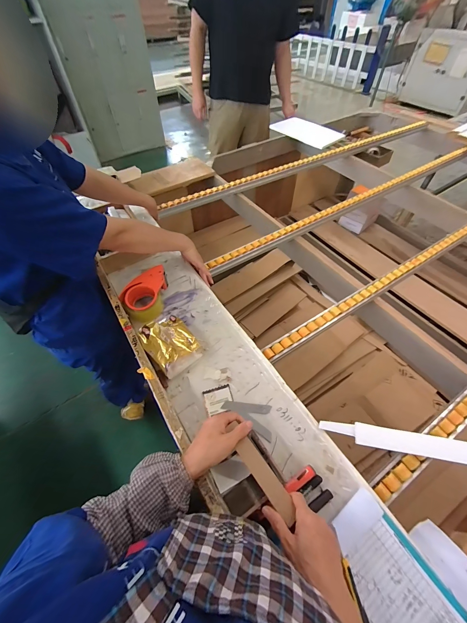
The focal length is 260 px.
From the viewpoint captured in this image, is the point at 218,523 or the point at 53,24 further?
the point at 53,24

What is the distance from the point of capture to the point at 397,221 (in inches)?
74.58

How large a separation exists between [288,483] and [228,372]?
24.3 centimetres

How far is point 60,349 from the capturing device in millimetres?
717

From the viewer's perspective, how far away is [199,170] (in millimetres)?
1251

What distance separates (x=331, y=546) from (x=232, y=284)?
3.999 ft

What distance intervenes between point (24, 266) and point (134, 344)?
0.296 metres

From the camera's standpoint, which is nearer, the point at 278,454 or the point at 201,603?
the point at 201,603

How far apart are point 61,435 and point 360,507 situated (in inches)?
63.77

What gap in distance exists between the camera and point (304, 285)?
5.059 ft

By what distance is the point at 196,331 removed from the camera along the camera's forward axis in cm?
67.3

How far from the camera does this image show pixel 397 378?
116.9cm

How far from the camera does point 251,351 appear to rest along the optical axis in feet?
2.051

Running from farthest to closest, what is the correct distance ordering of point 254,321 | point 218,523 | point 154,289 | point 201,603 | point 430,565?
point 254,321 > point 154,289 > point 430,565 > point 218,523 > point 201,603

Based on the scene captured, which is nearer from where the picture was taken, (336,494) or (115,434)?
(336,494)

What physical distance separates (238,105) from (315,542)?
6.344ft

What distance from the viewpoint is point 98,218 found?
1.810ft

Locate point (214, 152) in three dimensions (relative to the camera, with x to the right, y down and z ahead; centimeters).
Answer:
(-12.6, -105.2, 169.5)

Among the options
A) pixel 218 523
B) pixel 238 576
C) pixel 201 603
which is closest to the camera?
pixel 201 603

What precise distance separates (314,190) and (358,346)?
130.0cm

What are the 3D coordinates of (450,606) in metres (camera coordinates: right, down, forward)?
(0.311, 0.422, 0.367)

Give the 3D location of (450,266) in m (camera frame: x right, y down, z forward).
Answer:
(1.454, -0.299, 1.712)

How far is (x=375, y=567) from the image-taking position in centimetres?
39.2
